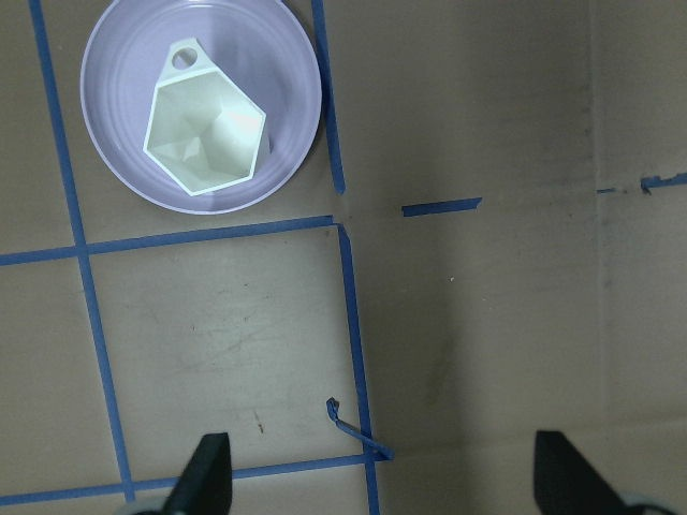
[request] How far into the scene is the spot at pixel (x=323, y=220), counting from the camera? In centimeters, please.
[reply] 44.0 centimeters
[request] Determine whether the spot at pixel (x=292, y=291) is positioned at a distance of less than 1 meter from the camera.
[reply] Yes
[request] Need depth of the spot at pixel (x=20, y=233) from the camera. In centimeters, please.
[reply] 43.7 centimeters
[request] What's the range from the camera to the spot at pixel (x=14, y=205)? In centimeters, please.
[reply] 43.3 centimeters
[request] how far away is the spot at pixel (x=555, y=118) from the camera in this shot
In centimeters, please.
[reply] 43.2 centimeters
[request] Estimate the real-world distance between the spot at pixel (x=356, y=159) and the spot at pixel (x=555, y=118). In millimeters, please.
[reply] 176 millimeters
